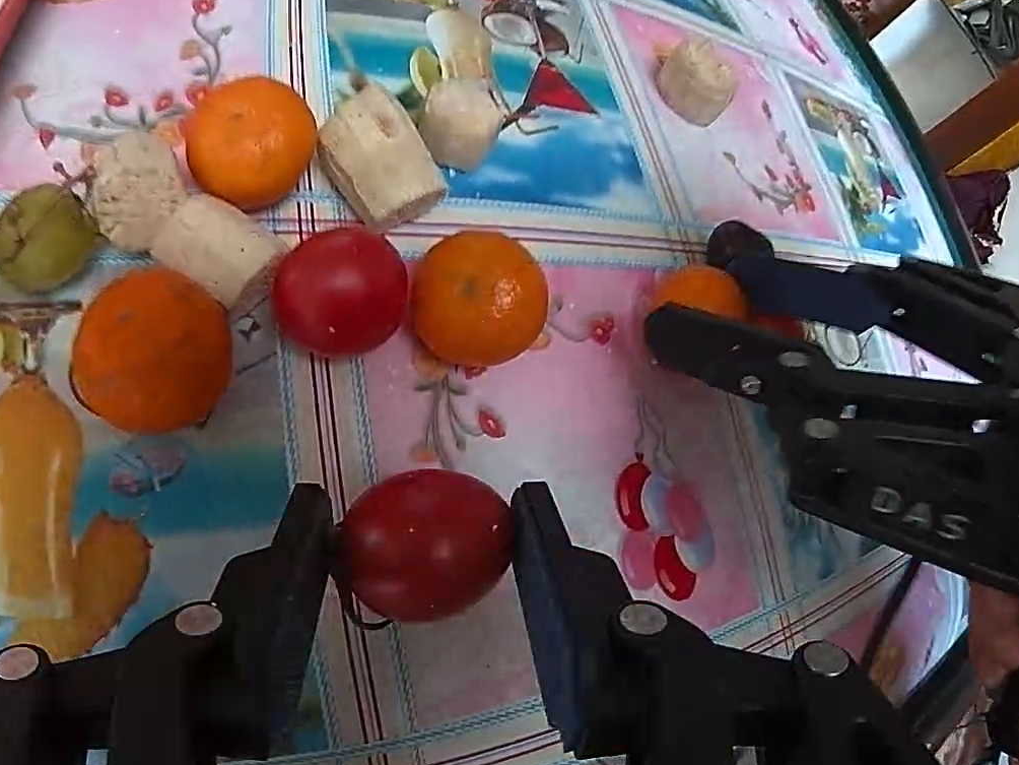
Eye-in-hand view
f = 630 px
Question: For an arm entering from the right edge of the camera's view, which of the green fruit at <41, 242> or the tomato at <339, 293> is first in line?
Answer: the tomato

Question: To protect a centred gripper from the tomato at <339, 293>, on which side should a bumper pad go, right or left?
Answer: left

